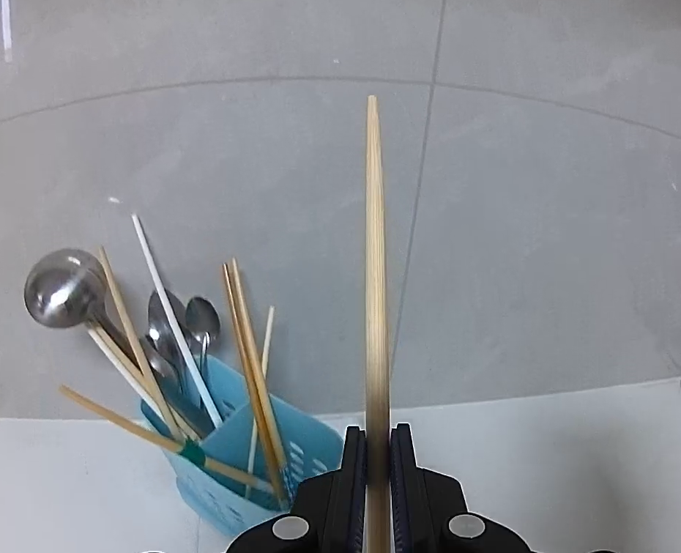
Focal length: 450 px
The camera sees the blue utensil holder seen at (x=240, y=464) at a depth of 32.1 centimetres.
The white worktop seen at (x=35, y=515) has a depth from the camera of 33.8 centimetres.
Along the camera's viewing axis, pixel (x=548, y=474) is 40.8 centimetres out.
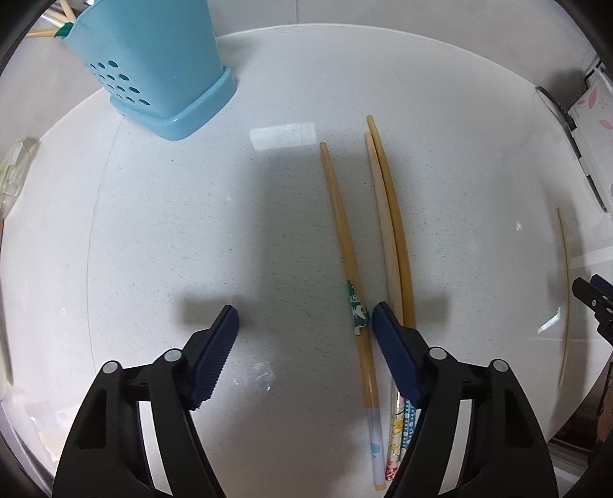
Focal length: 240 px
The camera sees pixel (x=169, y=216) at a depth of 13.9 centimetres.
Pixel (x=385, y=322) has a depth from the camera of 10.0 centimetres.
Along the camera's viewing axis, pixel (x=289, y=106) is 15.6 centimetres out.
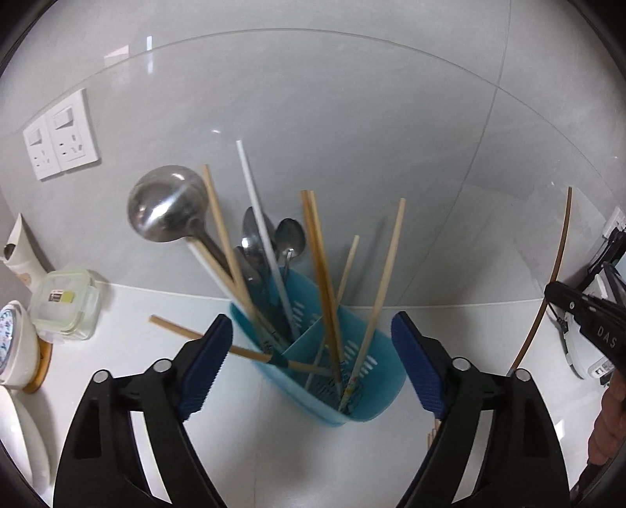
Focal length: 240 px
The camera sees the glossy wall tiles seen at (x=352, y=117) at a depth of 16.5 centimetres.
Pixel (x=187, y=74) has a depth from the camera of 13.0 centimetres.
Along the camera's viewing axis, pixel (x=508, y=338) is 32.8 centimetres out.
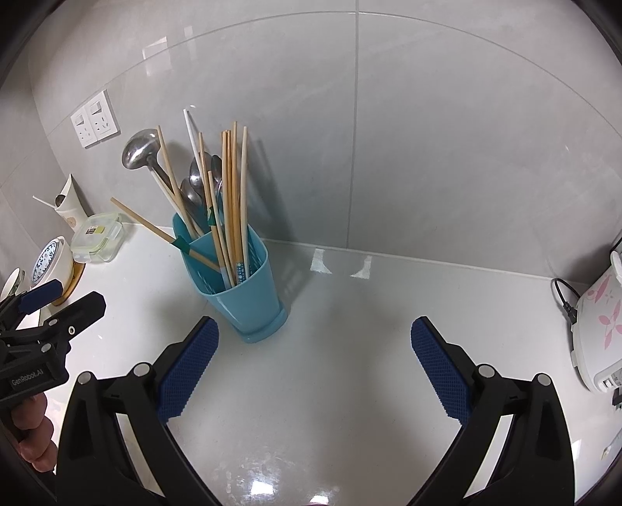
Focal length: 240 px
The camera sees pixel (x=343, y=455) at a depth of 20.5 centimetres.
Pixel (x=490, y=171) has a depth from the camera of 22.5 centimetres.
Along the camera's viewing axis, pixel (x=397, y=266) is 37.2 centimetres out.
